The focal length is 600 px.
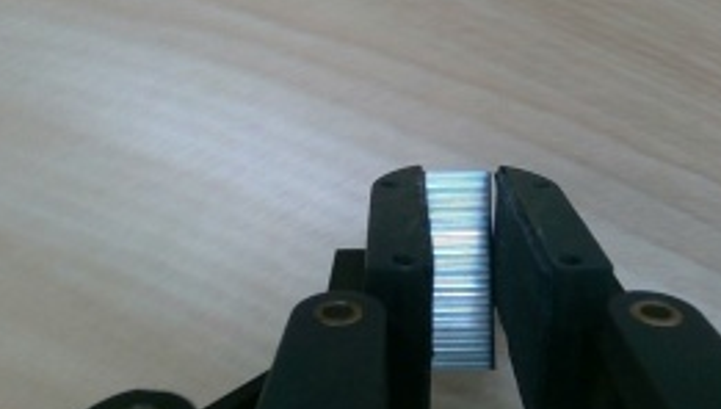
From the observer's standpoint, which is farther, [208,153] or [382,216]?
[208,153]

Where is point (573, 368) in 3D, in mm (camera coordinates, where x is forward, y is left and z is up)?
(75, -27, -21)

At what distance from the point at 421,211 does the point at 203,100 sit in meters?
0.078

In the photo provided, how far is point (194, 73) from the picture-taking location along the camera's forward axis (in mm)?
148

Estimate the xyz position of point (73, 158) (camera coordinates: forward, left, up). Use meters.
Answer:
(0.145, 0.067, 0.011)

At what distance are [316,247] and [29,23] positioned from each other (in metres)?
0.097

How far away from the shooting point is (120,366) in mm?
130

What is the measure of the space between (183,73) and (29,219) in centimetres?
4.8

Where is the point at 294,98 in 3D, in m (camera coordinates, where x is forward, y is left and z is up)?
(0.143, 0.015, 0.025)

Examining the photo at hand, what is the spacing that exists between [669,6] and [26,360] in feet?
0.545

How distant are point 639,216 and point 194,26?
115 mm

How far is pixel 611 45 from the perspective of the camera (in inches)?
5.39

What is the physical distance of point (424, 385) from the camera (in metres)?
0.080

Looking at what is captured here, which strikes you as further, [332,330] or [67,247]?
[67,247]

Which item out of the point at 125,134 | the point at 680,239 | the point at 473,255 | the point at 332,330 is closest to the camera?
the point at 332,330

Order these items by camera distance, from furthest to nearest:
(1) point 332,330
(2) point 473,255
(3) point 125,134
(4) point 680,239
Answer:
(3) point 125,134, (4) point 680,239, (2) point 473,255, (1) point 332,330

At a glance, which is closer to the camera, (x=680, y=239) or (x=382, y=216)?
(x=382, y=216)

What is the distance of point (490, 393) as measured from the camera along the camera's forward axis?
0.116 metres

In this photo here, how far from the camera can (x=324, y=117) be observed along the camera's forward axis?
14.1 centimetres

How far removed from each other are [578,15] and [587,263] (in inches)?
3.54

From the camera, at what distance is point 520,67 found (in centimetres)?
13.8

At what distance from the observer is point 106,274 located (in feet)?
0.448

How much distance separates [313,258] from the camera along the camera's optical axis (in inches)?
5.18
